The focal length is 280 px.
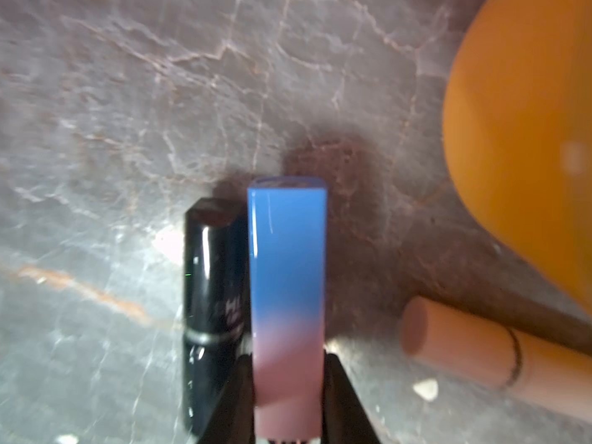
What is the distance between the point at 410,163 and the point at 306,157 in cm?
3.3

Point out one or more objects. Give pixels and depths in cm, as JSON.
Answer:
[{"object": "black lipstick", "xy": [211, 296], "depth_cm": 8.5}, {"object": "square blue-and-pink lipstick", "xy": [288, 270], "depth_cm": 7.2}, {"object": "peach lipstick tube", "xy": [499, 357], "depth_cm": 8.6}]

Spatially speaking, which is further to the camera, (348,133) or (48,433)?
(48,433)

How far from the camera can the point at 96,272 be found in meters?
0.107

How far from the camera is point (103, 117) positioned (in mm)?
93

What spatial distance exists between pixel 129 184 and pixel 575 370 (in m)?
0.152

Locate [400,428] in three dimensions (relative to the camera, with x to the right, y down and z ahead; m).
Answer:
(0.041, 0.076, 0.116)

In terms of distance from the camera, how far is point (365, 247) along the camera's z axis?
3.87 inches

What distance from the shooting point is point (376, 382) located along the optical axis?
0.365 ft

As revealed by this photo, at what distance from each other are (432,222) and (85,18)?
12.8cm

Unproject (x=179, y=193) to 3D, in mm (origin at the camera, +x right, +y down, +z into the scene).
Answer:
(-41, -10, 98)

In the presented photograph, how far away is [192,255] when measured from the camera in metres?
0.082

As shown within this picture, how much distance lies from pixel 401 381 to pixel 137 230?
0.112 m

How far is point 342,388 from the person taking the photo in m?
0.079

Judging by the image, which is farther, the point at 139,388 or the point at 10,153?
the point at 139,388

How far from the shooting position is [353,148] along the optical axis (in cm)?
9.1

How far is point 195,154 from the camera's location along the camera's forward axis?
0.094 meters

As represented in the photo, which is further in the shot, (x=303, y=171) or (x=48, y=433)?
(x=48, y=433)
